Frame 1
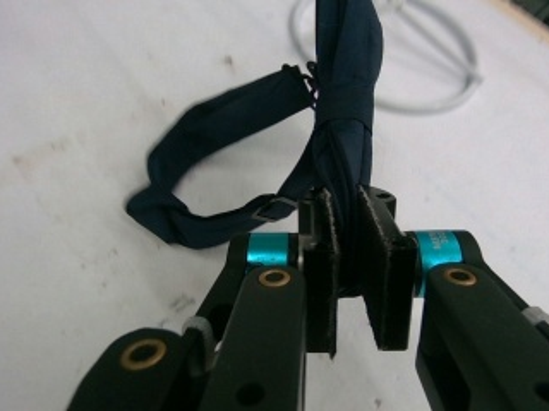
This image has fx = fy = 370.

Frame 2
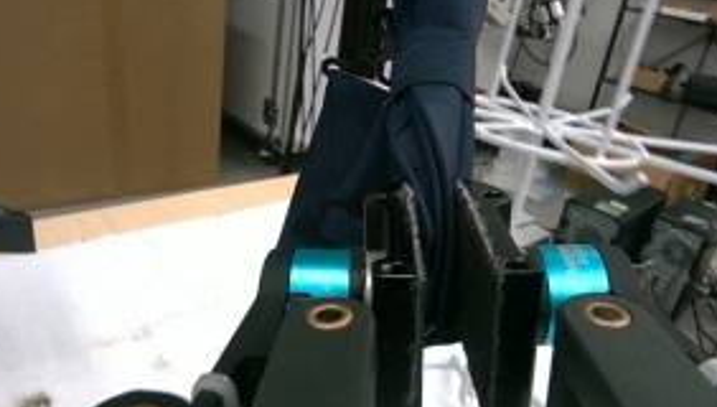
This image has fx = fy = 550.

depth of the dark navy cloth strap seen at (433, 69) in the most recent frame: 12cm
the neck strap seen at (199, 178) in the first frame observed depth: 18cm
